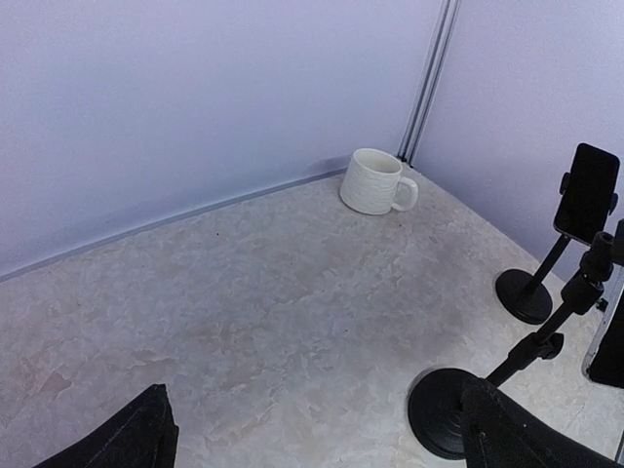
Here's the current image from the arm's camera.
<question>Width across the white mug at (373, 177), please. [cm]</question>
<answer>Probably around 13 cm.</answer>
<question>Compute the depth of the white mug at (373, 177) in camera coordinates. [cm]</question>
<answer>55 cm or so.</answer>
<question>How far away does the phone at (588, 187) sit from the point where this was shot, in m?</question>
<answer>Depth: 0.35 m.</answer>
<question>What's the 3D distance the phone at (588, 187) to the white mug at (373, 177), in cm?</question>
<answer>Just about 33 cm.</answer>
